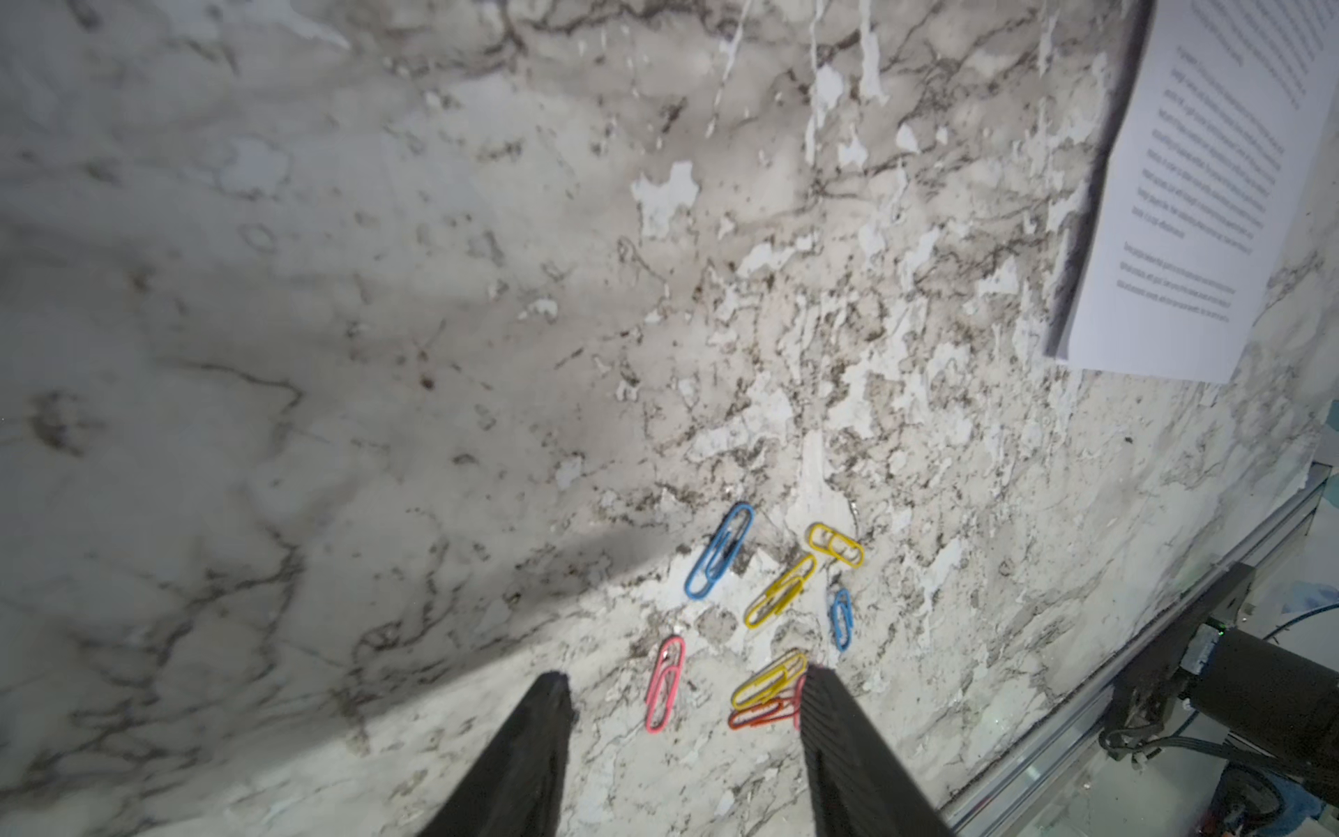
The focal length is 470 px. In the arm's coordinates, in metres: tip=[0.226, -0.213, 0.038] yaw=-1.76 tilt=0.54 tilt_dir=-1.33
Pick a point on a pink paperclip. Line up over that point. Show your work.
Pink paperclip: pixel (667, 669)
Where the gripper would land: (627, 620)
Error right in the image ≈ 0.010 m
Error up in the image ≈ -0.017 m
Image right, in the arm's axes = (cos(yaw), sin(yaw)) = (cos(-1.76), sin(-1.76)) = (-0.188, -0.982)
Image up, in the arm's axes = (-sin(yaw), cos(yaw)) = (0.982, -0.188)
Move = error right × image right + error up × image up = 0.010 × (-0.188, -0.982) + (-0.017) × (0.982, -0.188) = (-0.019, -0.007) m
Goal = tip + move = (0.226, -0.213) + (-0.019, -0.007) = (0.207, -0.220) m
Distance to move = √((-0.019)² + (-0.007)²) = 0.02025 m
Lined up already (within 0.02 m)? 0.02025 ≥ 0.02, so no
